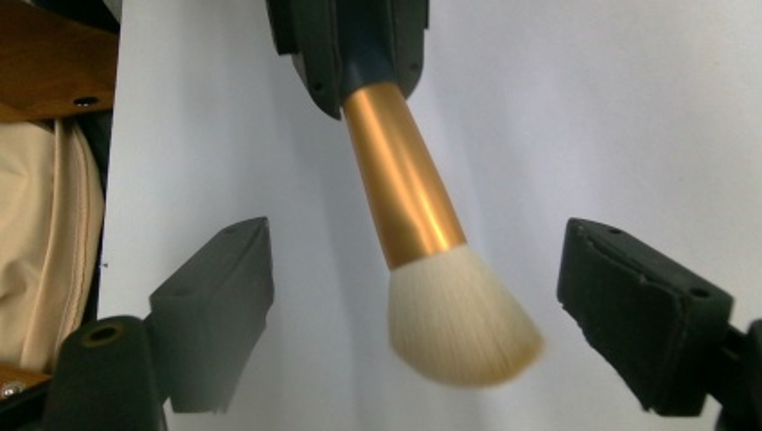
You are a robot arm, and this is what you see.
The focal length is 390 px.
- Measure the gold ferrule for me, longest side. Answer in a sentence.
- The true length of the gold ferrule, not its pixel size, is 4.7 centimeters.
